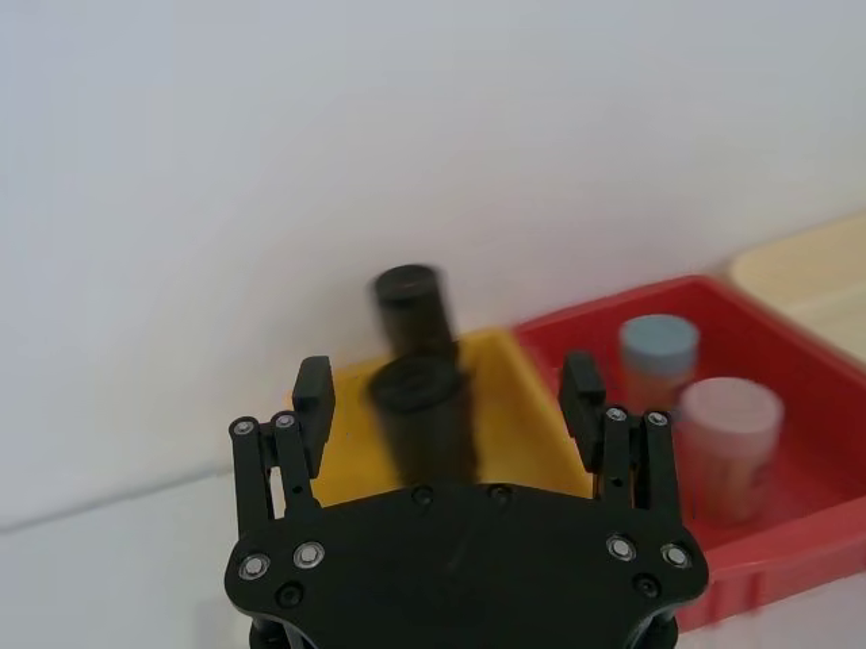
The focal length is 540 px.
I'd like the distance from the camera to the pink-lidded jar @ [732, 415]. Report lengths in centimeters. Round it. 30
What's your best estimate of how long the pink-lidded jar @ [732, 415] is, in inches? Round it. 4
